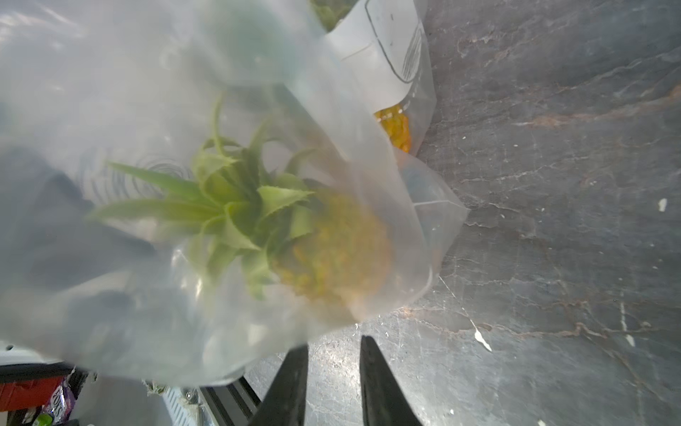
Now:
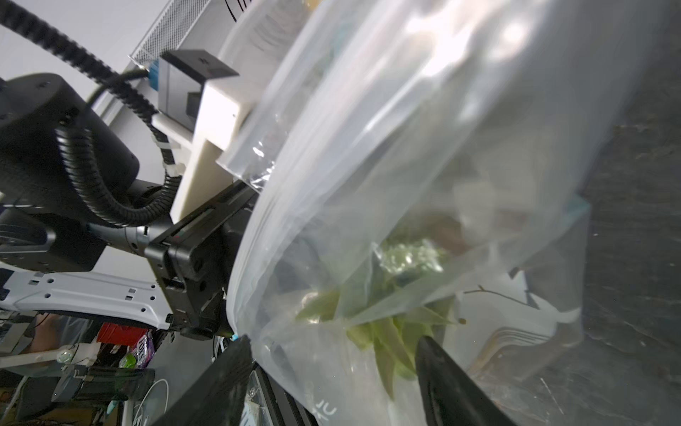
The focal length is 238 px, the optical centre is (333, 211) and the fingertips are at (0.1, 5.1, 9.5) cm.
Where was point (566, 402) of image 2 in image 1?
[456, 286]
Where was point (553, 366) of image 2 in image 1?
[444, 260]
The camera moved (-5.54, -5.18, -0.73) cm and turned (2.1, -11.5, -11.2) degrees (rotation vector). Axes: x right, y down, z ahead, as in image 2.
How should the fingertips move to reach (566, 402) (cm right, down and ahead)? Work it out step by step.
In image 1: (456, 286)
Lens distortion: small, but non-square pixels can throw off triangulation
Estimated depth ~ 19.7 cm
Right of the camera ~ 19.3 cm
Down from the camera ~ 14.8 cm
From the fingertips = (right, down, depth) - fingertips = (19.3, 14.8, 19.7) - (0.1, 5.1, 9.5) = (19.2, 9.7, 10.2) cm
Between the fingers? no
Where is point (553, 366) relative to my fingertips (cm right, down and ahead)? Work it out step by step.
In image 1: (444, 260)
Lens distortion: small, but non-square pixels can throw off triangulation
Estimated depth ~ 21.1 cm
Right of the camera ~ 19.6 cm
Down from the camera ~ 12.8 cm
From the fingertips = (right, down, depth) - fingertips = (19.6, 12.8, 21.1) - (0.1, 5.1, 9.5) = (19.5, 7.7, 11.6) cm
Between the fingers? no
